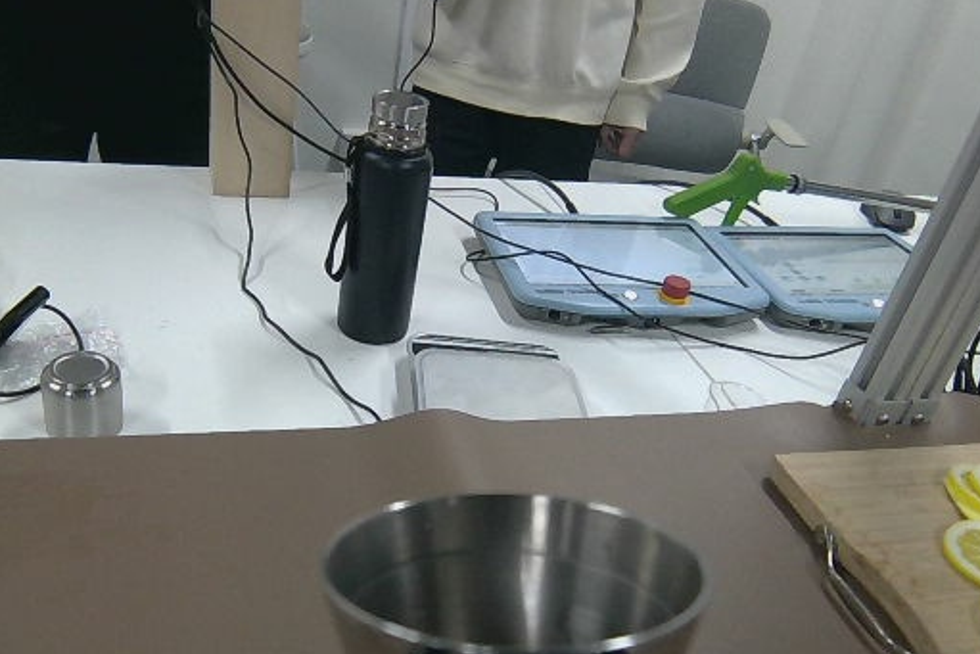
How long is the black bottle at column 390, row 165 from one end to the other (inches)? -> 9.1 in
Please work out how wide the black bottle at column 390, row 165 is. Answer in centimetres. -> 6.8 cm
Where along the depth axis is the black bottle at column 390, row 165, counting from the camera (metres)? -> 0.756 m
